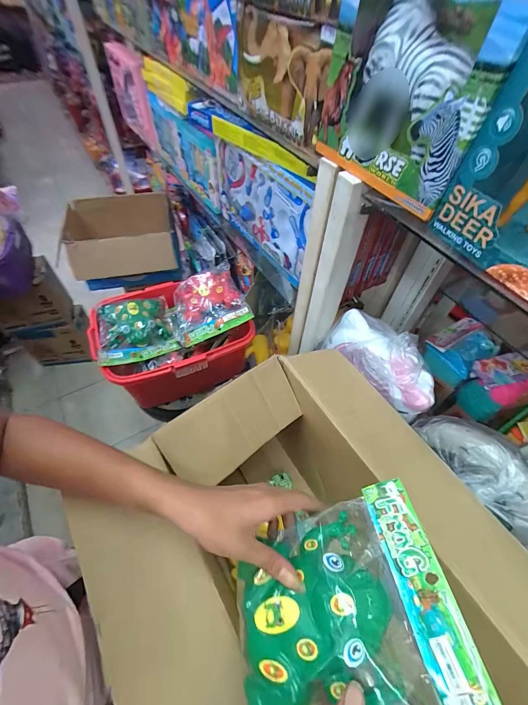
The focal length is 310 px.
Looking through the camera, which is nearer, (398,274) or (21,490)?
(398,274)

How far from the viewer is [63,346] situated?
5.103ft

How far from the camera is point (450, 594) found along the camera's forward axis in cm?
28.4

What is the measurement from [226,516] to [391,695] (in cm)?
19.6

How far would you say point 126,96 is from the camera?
1261mm

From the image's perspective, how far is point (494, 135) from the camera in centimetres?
32.0

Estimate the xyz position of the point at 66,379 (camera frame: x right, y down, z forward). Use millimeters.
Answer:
(-1050, 142, 1652)

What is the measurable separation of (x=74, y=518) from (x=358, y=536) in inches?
14.21

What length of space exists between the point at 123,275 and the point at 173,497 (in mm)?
1147

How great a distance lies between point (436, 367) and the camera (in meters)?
0.997

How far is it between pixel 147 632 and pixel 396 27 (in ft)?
2.586

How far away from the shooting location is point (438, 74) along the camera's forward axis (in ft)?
1.139

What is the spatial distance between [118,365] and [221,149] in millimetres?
637

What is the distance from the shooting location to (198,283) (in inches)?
33.88

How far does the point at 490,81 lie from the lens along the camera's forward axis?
0.298m

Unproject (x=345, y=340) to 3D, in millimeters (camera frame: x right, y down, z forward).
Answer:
(183, -28, 702)

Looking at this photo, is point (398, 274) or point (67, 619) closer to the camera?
point (67, 619)

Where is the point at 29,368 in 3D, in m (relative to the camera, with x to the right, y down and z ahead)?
(-1.210, 0.083, 1.600)

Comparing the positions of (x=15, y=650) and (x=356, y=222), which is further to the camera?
(x=356, y=222)

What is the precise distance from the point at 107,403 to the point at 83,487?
1.500m

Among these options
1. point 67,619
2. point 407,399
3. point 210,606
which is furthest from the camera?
point 407,399

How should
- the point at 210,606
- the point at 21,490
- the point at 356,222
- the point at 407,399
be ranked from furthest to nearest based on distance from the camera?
the point at 21,490 > the point at 407,399 > the point at 356,222 > the point at 210,606

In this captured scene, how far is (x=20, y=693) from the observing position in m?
0.237
